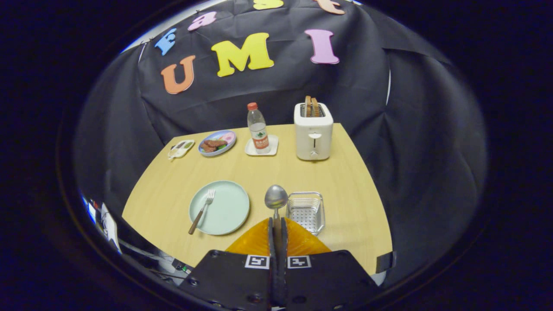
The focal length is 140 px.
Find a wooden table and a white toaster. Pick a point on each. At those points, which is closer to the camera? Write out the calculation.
Wooden table: at (354, 207), depth ≈ 32.9 cm
White toaster: at (313, 131), depth ≈ 39.2 cm
Depths: 32.9 < 39.2
Answer: wooden table
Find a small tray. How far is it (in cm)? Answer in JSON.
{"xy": [180, 149], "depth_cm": 64.4}
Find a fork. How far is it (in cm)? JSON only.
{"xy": [201, 211], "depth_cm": 34.0}
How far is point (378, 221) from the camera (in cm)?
27.1
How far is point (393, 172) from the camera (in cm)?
61.4
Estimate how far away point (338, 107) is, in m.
0.73
